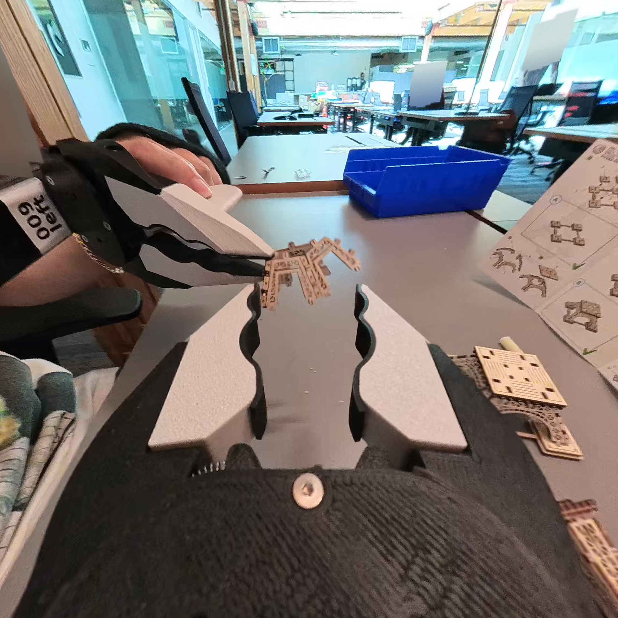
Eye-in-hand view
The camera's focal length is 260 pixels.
If you measured straight from the spot at (569, 302) to the spot at (308, 152) with a ruler, what would you get?
A) 68.1 cm B) 108.7 cm
B

What is the distance between the camera and the spot at (433, 11)?
A) 465.2 cm B) 1869.6 cm C) 232.1 cm D) 932.6 cm
A

So is the spot at (320, 289) further from the camera than 20 cm, would you say?
A) No B) Yes
A

I'd like the distance from the camera to the spot at (569, 302).
A) 6.2 cm B) 13.2 cm C) 28.3 cm
C

Estimate the distance between the camera and the spot at (22, 461).
A) 20.7 cm B) 30.8 cm
A

